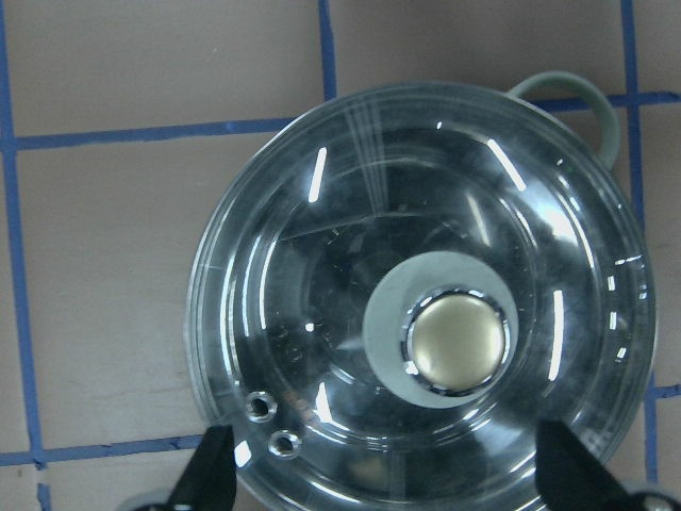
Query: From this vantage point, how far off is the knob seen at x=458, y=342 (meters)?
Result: Around 0.192 meters
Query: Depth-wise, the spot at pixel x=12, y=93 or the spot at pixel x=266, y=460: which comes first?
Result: The spot at pixel x=266, y=460
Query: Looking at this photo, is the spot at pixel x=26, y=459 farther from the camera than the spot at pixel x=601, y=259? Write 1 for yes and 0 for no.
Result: 1
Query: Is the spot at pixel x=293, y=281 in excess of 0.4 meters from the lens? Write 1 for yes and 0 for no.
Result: 0
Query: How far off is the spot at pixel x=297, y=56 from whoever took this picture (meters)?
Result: Around 0.373 meters
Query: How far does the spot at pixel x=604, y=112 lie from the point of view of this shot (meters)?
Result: Around 0.381 meters
